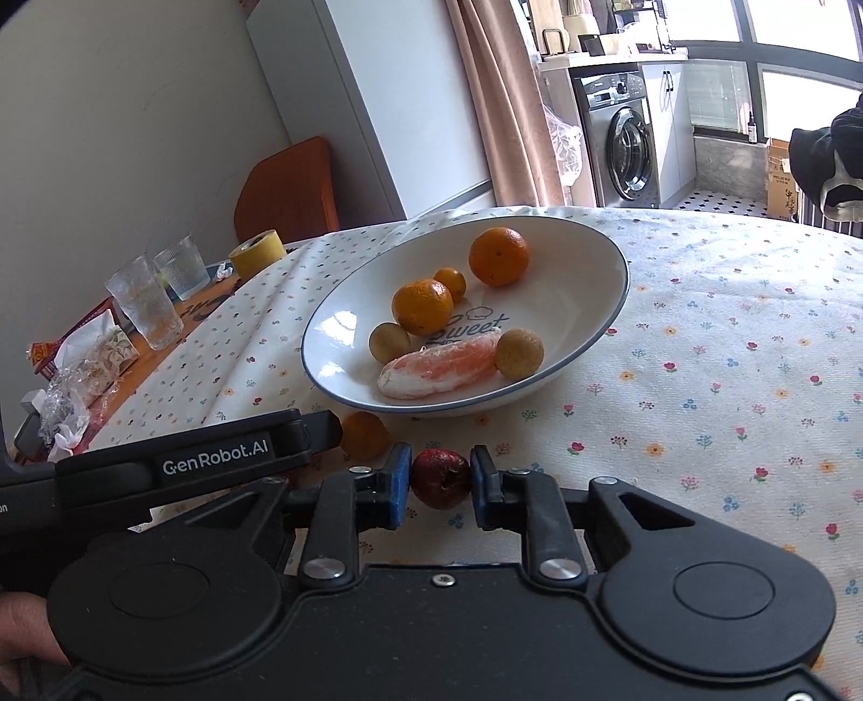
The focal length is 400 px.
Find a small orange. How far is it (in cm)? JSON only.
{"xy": [499, 259], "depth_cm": 27.3}
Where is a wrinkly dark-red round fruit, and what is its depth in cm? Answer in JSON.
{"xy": [438, 473], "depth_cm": 11.8}
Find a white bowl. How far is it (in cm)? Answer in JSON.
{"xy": [570, 293], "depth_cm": 24.9}
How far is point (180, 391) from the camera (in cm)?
33.3
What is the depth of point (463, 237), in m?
0.318
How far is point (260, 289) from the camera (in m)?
0.457
